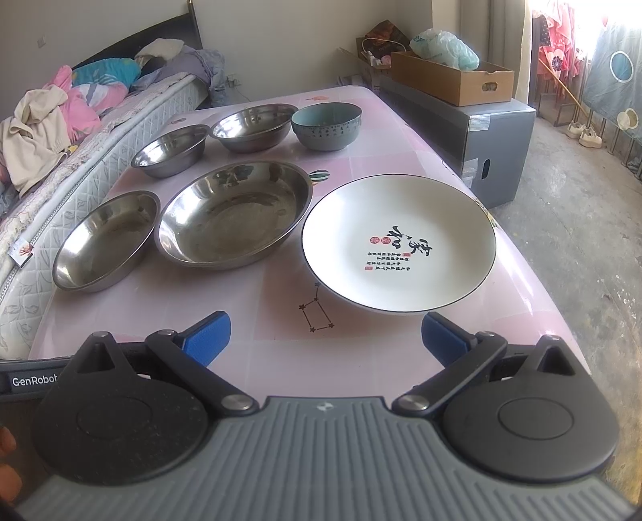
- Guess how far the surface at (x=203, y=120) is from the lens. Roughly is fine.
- Somewhere near 71 cm.
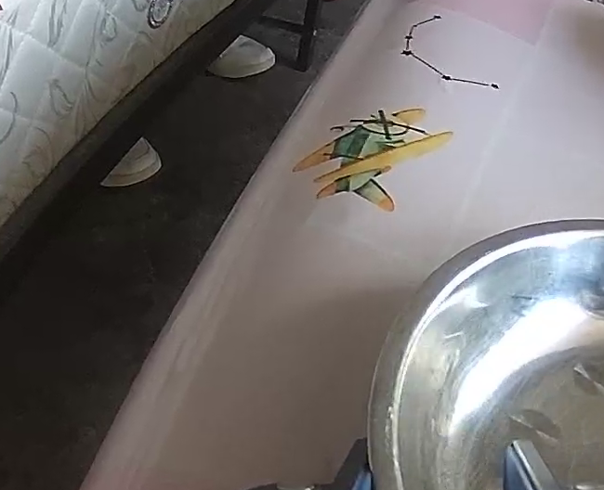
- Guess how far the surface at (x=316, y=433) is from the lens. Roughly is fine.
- Somewhere near 19 cm.
